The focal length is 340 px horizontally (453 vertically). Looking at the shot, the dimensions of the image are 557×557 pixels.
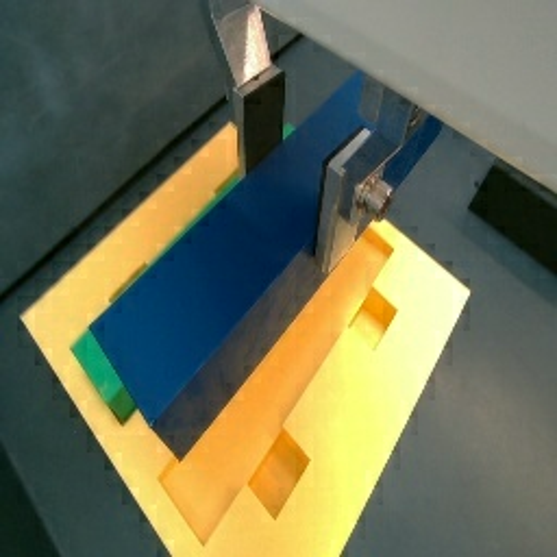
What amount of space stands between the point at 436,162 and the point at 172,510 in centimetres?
36.3

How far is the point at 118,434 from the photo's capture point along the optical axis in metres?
0.207

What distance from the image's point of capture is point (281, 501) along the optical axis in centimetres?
21.9

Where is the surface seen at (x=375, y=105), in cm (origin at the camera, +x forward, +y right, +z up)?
(10.7, 3.3, 4.2)

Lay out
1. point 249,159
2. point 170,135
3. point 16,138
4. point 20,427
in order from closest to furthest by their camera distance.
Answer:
point 249,159, point 20,427, point 16,138, point 170,135

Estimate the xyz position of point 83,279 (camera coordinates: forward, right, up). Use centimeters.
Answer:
(24.8, -13.8, 0.1)

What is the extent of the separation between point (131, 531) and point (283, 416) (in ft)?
0.404

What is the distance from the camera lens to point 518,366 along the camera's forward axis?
0.287 metres

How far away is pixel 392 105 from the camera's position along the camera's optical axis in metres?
0.100

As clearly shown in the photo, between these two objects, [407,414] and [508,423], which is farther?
[508,423]

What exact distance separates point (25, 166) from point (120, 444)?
0.215 meters

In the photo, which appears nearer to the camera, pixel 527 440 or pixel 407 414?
pixel 407 414

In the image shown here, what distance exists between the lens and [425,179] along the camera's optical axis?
0.368 m

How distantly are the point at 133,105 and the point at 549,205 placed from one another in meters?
0.398

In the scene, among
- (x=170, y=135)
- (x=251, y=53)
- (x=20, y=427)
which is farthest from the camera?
(x=170, y=135)

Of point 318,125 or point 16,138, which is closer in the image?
point 318,125

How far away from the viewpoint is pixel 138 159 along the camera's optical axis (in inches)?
13.77

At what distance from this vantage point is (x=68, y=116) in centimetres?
31.1

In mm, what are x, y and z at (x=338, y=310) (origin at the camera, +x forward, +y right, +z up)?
(252, 49, -16)

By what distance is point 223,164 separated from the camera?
0.295 m

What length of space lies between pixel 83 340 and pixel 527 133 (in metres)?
0.216

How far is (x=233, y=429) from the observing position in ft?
0.711

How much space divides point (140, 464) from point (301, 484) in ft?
0.314
